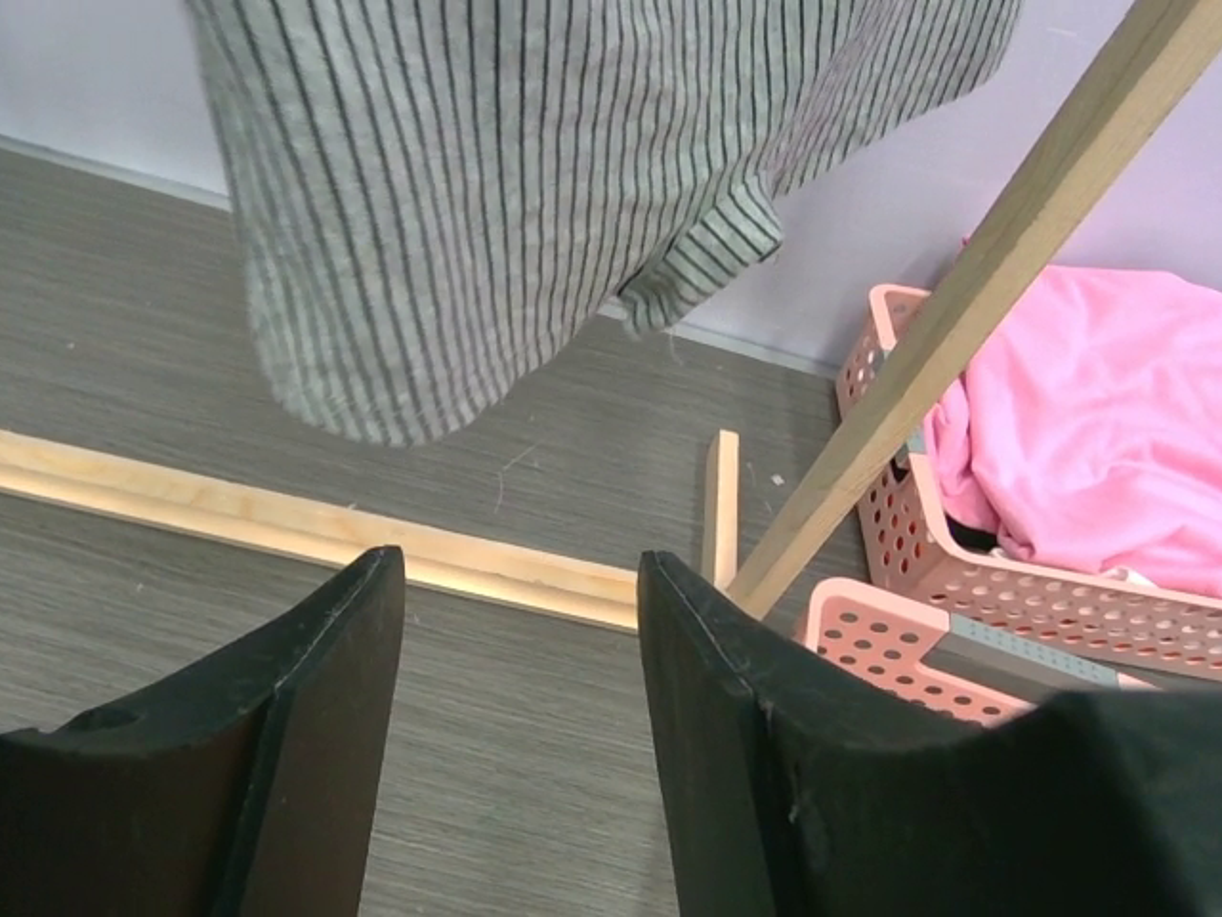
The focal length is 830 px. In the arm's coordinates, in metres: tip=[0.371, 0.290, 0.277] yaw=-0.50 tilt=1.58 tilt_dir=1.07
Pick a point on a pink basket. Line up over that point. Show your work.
Pink basket: at (1117, 621)
Spot straight below the gripper: (434, 910)
Error right in the image ≈ 0.347 m
Error up in the image ≈ 0.134 m
Image right, in the arm's axes = (cos(yaw), sin(yaw)) = (cos(-0.50), sin(-0.50)) = (0.878, -0.479)
Image up, in the arm's axes = (-sin(yaw), cos(yaw)) = (0.479, 0.878)
Move = error right * image right + error up * image up = 0.347 * (0.878, -0.479) + 0.134 * (0.479, 0.878) = (0.369, -0.049) m
New position = tip + move = (0.371, 0.290) + (0.369, -0.049) = (0.740, 0.241) m
Length of the move = sqrt(0.369^2 + (-0.049)^2) = 0.372 m
Lined up before the move (within 0.02 m)? 0.372 >= 0.02, so no
